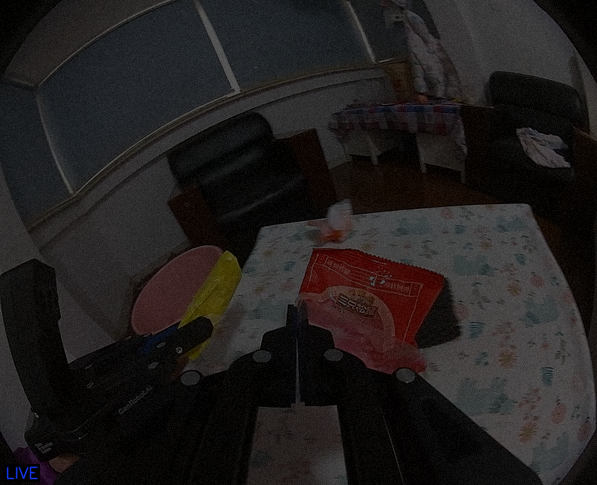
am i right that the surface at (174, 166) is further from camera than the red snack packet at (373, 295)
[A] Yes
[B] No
[A]
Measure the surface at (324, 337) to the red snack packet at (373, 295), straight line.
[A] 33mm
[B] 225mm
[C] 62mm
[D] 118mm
[C]
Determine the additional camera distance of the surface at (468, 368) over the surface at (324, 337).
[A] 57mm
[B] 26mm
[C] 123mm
[A]
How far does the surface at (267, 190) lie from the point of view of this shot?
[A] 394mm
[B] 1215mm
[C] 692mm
[B]
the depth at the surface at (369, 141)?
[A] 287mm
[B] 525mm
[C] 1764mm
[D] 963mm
[C]
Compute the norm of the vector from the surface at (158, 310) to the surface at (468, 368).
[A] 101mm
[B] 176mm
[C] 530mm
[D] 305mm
[C]
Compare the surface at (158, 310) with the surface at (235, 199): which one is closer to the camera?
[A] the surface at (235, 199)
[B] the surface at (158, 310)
[B]
